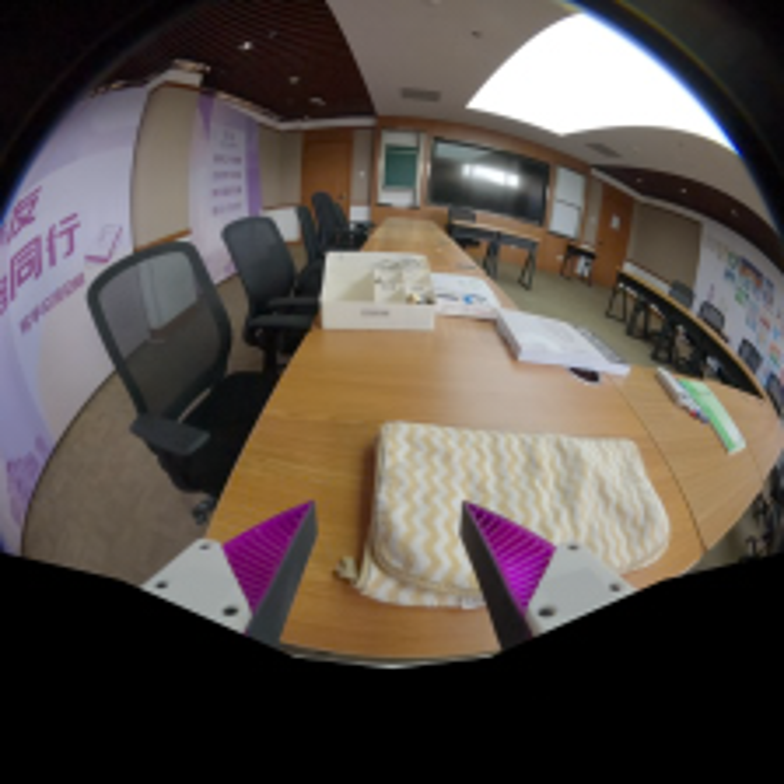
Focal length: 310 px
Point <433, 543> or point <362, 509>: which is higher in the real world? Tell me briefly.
Point <433, 543> is higher.

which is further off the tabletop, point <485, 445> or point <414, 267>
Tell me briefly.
Point <414, 267> is higher.

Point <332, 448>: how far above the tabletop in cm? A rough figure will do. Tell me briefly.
Its height is 0 cm.

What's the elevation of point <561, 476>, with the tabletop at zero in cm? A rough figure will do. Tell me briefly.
It's 2 cm up.

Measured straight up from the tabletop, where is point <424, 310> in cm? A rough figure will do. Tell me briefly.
It's 4 cm up.

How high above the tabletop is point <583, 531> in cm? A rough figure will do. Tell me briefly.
It's 2 cm up.

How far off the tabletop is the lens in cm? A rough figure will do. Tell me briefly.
It's 24 cm up.

